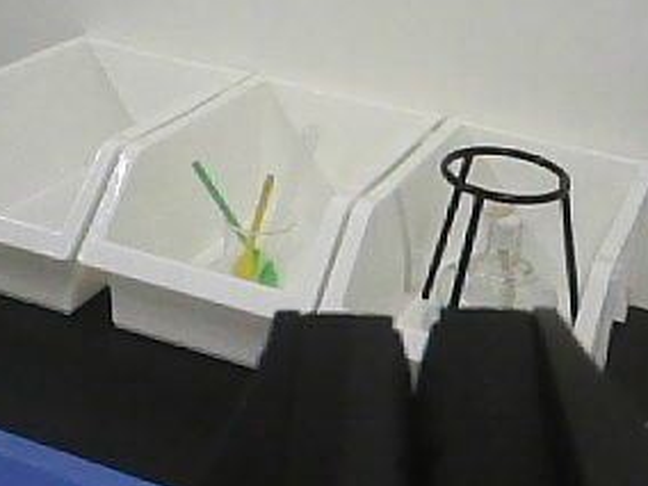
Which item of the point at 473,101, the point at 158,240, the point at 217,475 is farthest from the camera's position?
the point at 473,101

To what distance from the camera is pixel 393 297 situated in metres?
0.752

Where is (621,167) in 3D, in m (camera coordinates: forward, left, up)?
(0.782, -0.210, 0.052)

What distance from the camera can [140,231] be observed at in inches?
29.15

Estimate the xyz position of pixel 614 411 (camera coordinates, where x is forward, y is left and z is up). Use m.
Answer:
(0.097, -0.025, -0.014)

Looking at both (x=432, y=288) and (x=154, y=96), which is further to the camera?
(x=154, y=96)

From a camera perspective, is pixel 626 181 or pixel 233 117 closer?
pixel 626 181

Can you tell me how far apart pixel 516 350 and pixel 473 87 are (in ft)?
2.364

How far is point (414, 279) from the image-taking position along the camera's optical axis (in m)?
0.792

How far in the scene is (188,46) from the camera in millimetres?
899

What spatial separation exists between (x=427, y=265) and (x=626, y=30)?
0.712 feet

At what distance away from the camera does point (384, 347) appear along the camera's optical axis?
108 millimetres

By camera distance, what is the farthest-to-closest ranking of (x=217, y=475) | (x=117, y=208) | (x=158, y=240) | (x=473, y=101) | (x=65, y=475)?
(x=473, y=101)
(x=158, y=240)
(x=117, y=208)
(x=65, y=475)
(x=217, y=475)

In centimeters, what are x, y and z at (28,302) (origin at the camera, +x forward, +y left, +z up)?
(76.8, 19.3, -3.7)

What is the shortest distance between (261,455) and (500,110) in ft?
2.434

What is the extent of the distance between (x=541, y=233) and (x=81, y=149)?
40.3cm

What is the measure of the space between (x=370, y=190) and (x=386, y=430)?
0.608 meters

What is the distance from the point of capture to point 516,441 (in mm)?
97

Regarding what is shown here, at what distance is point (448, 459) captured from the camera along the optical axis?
94 millimetres

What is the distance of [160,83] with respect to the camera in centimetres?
90.7

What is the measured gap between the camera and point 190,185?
2.586 feet

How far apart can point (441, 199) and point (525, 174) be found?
0.259 ft

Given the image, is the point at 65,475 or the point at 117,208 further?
the point at 117,208
